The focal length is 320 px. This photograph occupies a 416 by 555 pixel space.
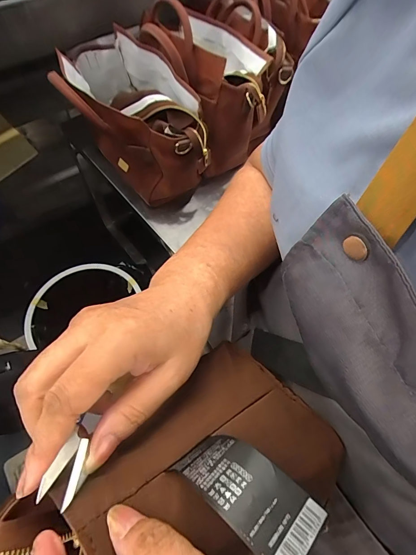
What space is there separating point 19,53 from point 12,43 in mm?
41

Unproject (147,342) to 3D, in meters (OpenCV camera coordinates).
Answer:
(-0.033, 0.036, 0.176)

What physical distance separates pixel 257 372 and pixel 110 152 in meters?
0.539

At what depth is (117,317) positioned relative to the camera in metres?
0.176

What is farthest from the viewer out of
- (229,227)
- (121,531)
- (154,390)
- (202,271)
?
(229,227)

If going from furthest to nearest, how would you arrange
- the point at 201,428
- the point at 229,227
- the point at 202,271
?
the point at 229,227
the point at 202,271
the point at 201,428

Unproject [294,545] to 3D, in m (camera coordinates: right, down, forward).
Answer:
(0.037, 0.115, 0.137)

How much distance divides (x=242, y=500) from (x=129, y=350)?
9.1 centimetres

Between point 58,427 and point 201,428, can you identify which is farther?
point 201,428

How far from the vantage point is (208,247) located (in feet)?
0.864

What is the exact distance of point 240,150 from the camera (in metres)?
0.627

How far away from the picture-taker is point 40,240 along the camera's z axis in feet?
3.505

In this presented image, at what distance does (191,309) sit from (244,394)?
0.084 metres

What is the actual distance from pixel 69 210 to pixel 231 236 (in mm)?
905

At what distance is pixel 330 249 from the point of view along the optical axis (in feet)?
0.603

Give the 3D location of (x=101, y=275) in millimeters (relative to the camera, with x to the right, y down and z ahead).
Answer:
(-275, -4, 818)

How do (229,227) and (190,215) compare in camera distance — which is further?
(190,215)

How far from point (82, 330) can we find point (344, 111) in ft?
0.665

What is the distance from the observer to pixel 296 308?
0.218m

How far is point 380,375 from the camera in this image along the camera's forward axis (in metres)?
0.164

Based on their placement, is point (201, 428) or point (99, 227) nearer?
point (201, 428)

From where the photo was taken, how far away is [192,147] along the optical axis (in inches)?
20.20

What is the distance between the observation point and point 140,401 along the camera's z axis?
182 millimetres
